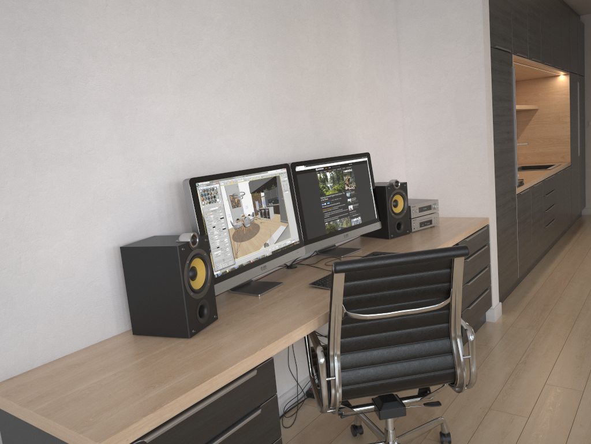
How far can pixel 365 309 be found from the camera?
1.77 m

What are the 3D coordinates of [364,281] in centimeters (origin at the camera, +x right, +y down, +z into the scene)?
(23, 20, 171)

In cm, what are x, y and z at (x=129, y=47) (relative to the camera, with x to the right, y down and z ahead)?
(-61, -64, 189)

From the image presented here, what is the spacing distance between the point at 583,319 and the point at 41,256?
11.2 feet

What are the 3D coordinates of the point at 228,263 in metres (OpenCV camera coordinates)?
(-0.27, 0.17, 2.07)

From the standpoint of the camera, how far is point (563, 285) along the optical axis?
4.27m

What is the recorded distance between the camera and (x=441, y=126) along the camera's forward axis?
361 centimetres

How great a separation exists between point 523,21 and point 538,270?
2.21 meters

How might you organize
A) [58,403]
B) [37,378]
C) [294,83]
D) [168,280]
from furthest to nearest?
1. [294,83]
2. [168,280]
3. [37,378]
4. [58,403]

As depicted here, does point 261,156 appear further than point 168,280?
Yes

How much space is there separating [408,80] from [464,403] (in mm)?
2228

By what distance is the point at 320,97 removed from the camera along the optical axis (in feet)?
9.52

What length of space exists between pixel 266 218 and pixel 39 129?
3.30 ft

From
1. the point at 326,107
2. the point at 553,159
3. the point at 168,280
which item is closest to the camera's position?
the point at 168,280

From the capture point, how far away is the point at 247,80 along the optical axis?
95.0 inches

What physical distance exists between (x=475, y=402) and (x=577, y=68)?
5.47 metres

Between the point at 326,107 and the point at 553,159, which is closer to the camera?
the point at 326,107

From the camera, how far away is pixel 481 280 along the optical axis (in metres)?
3.41

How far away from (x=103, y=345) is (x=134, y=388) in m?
0.42

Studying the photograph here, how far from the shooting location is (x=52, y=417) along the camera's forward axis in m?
1.30

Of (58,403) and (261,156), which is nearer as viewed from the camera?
(58,403)

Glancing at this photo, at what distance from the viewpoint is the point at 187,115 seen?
2.12m

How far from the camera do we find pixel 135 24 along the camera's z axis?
1.91m
